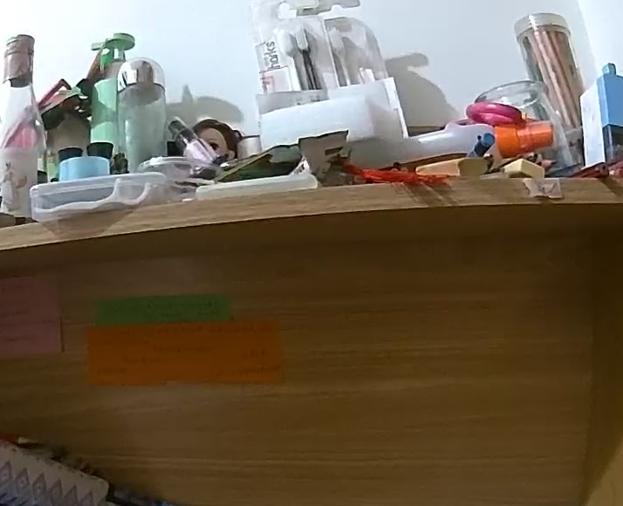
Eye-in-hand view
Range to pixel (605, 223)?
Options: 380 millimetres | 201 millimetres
380 millimetres
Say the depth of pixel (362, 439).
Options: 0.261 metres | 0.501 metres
0.501 metres
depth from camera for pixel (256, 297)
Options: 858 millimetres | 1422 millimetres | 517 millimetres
517 millimetres
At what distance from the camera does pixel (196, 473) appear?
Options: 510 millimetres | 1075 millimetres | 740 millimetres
510 millimetres
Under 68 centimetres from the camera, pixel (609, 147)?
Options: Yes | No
Yes
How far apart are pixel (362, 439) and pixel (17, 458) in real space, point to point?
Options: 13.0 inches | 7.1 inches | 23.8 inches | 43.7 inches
13.0 inches
